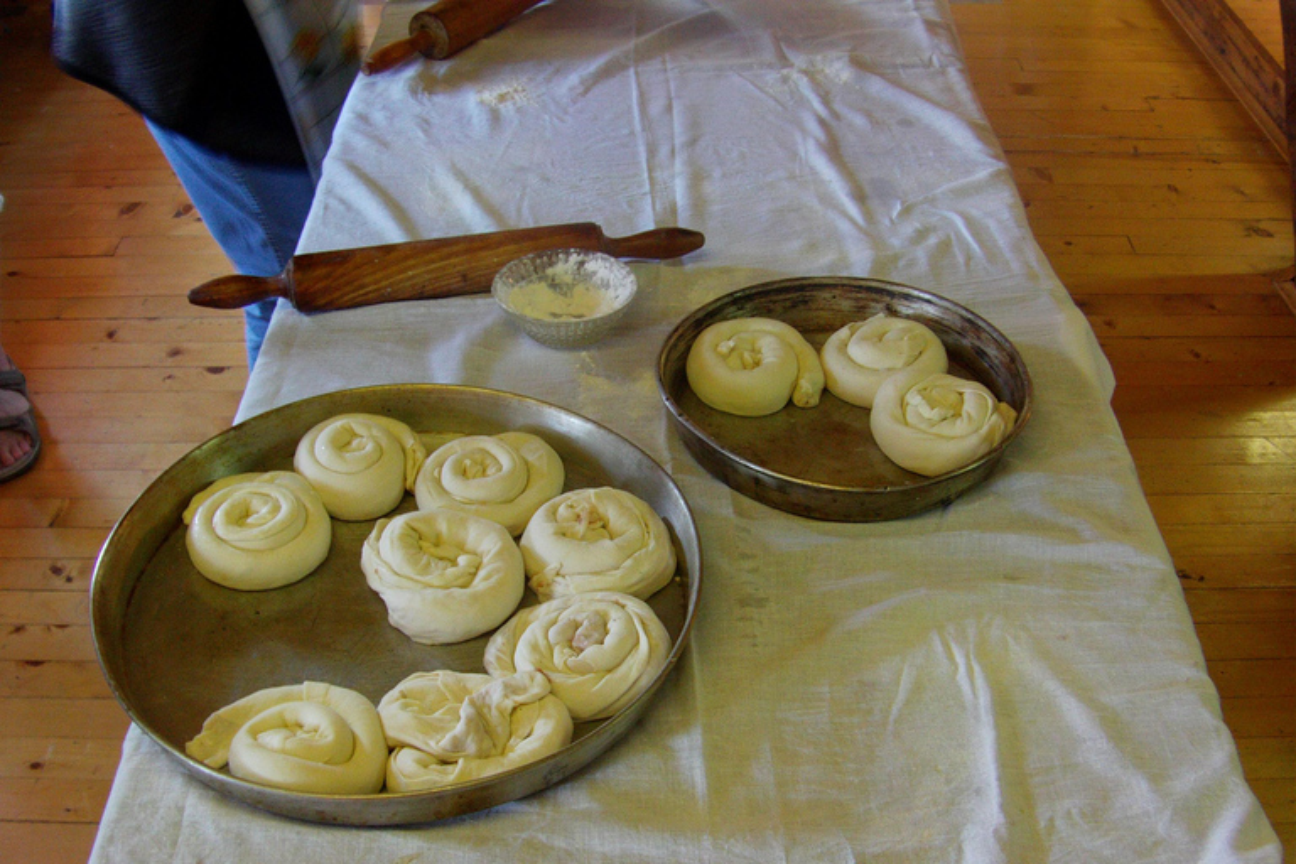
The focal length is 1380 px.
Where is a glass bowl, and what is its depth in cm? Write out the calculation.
Location: (564, 296)
Endpoints: (491, 294), (633, 296)
Apparent size = √((633 − 491)² + (296 − 294)²) = 142 px
Real size ≈ 12.8 cm
Distance from the camera = focal length × real size / apparent size = 1380 × 12.8 / 142 = 124.4 cm
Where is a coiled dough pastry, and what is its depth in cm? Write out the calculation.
Location: (297, 739)
Endpoints: (189, 741), (385, 746)
Apparent size = √((385 − 189)² + (746 − 741)²) = 196 px
Real size ≈ 12.4 cm
Distance from the camera = focal length × real size / apparent size = 1380 × 12.4 / 196 = 87.3 cm
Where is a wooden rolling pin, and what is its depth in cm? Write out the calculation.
Location: (427, 269)
Endpoints: (189, 299), (696, 233)
Apparent size = √((696 − 189)² + (299 − 233)²) = 511 px
Real size ≈ 46.3 cm
Distance from the camera = focal length × real size / apparent size = 1380 × 46.3 / 511 = 125.0 cm
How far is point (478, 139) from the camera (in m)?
1.490
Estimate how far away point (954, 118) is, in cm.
151.4
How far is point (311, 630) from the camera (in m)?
0.978
